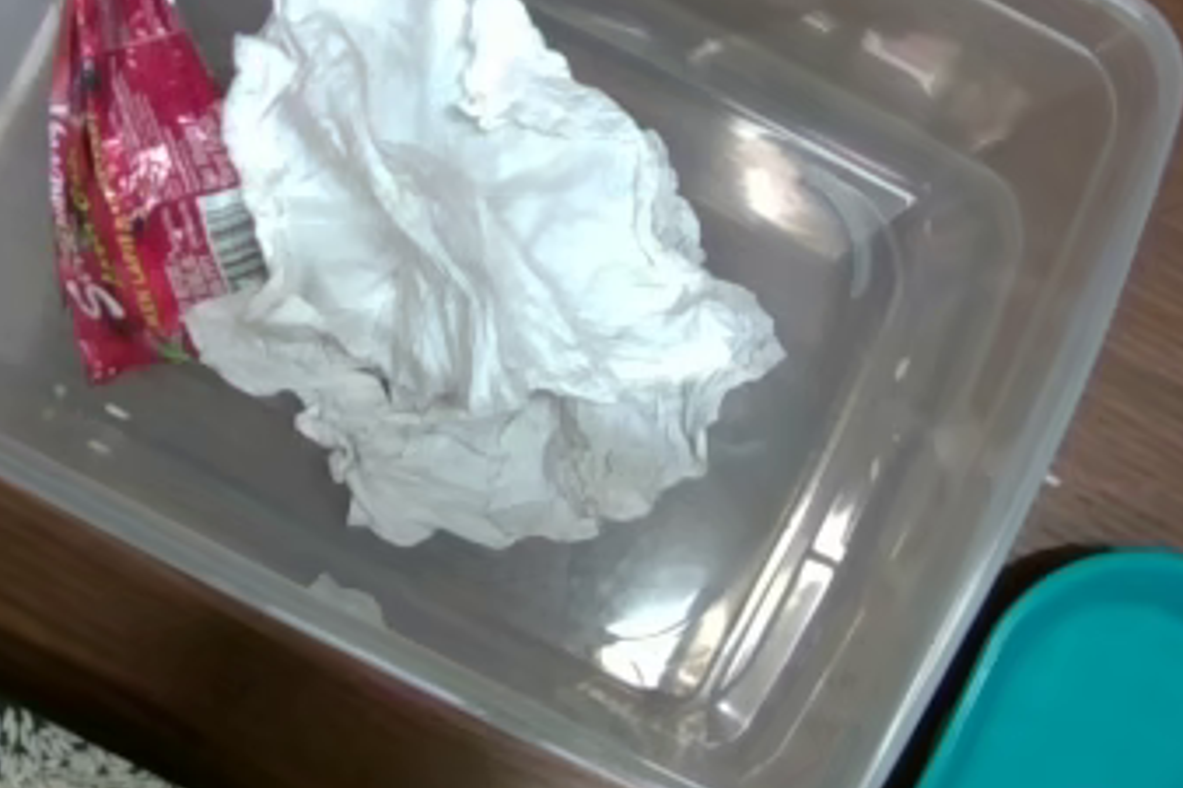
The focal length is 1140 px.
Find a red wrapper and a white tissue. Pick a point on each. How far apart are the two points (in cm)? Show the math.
Red wrapper: pixel (148, 208), depth: about 29.7 cm
White tissue: pixel (498, 327), depth: about 28.8 cm
Difference across the image: about 9.7 cm
Depth difference = 29.7 - 28.8 = 0.9 cm
Distance = sqrt(difference across the image^2 + depth difference^2) = sqrt(9.7^2 + 0.9^2) = 9.7 cm
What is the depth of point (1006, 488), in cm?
21.3
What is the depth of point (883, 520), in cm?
31.6
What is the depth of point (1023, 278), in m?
0.305
